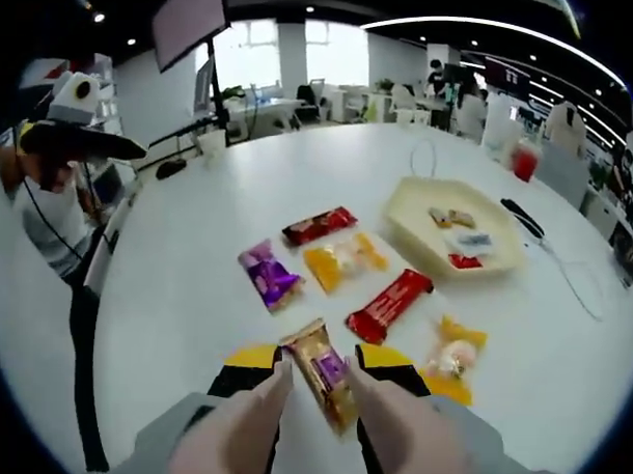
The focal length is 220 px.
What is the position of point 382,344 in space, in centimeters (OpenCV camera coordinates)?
(5.3, 8.7, 15.7)

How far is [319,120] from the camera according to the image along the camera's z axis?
6.990ft

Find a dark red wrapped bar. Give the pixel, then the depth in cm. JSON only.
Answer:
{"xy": [320, 224], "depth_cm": 26.1}

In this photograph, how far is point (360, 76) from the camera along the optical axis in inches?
171.75

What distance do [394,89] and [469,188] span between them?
11.087 ft

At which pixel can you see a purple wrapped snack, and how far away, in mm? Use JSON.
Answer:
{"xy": [268, 277], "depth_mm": 200}

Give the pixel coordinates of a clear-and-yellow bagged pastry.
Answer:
[452, 357]

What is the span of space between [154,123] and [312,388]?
4.569 metres

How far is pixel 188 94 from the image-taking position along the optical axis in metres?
2.841

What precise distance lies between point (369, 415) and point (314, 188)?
336 mm

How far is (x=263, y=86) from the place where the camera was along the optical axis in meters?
3.781

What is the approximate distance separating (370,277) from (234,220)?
0.674 ft

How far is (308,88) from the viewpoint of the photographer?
205.6cm

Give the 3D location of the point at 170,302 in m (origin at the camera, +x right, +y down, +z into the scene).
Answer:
(-0.158, 0.069, 0.192)

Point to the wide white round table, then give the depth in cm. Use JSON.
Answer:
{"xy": [191, 257], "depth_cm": 24.5}

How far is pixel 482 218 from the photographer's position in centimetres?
27.3

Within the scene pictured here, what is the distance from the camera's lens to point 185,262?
23.8 cm

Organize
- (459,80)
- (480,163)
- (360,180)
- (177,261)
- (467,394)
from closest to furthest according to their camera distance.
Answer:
(467,394) → (177,261) → (360,180) → (480,163) → (459,80)

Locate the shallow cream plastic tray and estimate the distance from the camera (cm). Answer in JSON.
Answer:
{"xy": [409, 233], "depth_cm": 22.0}

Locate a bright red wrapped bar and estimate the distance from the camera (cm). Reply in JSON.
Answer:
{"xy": [389, 304], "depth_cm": 17.3}

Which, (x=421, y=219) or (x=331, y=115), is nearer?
(x=421, y=219)

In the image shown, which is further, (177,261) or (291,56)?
(291,56)

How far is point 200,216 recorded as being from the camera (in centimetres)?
31.7
